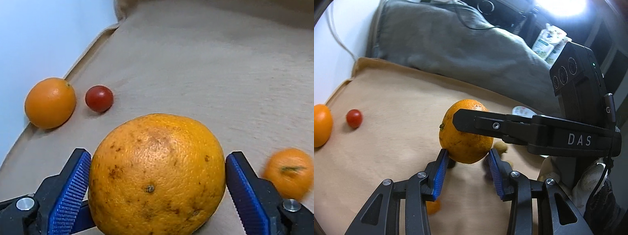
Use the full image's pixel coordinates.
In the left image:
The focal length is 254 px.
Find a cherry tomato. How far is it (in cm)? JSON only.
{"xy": [99, 99], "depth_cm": 28.6}
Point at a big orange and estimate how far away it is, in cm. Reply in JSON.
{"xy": [156, 179], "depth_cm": 9.6}
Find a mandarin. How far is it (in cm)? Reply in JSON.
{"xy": [290, 174], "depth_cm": 13.5}
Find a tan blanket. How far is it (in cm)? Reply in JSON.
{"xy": [297, 77], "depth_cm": 19.3}
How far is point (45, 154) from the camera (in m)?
0.312
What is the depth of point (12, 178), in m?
0.321
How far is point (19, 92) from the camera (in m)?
0.331
